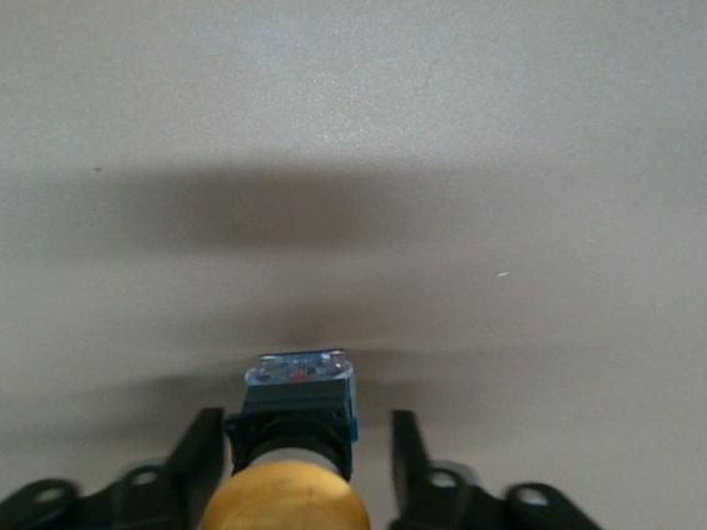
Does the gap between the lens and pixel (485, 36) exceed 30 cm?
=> no
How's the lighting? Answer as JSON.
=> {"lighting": "dim and uneven, with soft shadows across the surface and a brighter patch near the top"}
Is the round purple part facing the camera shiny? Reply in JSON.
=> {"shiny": true, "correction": "the round part is yellow, not purple"}
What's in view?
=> A device with a round yellow end, a dark body and a clear bluish block, between two black gripper fingers over a plain pale grey surface.
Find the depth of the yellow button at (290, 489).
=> 10.6 cm
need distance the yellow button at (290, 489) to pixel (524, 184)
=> 12.5 cm
